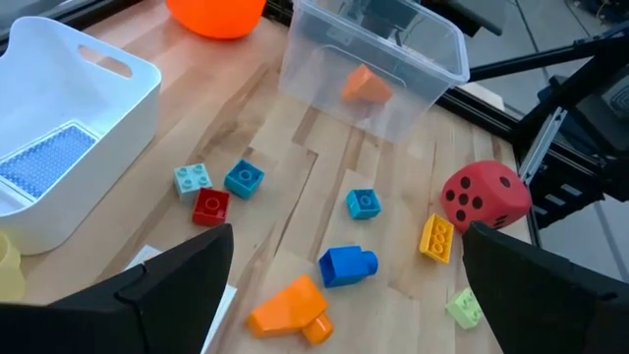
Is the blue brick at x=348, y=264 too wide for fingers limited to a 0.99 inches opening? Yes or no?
Yes
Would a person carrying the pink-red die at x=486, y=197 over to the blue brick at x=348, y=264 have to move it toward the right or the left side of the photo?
left
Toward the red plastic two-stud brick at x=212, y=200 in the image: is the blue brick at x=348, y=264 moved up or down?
up
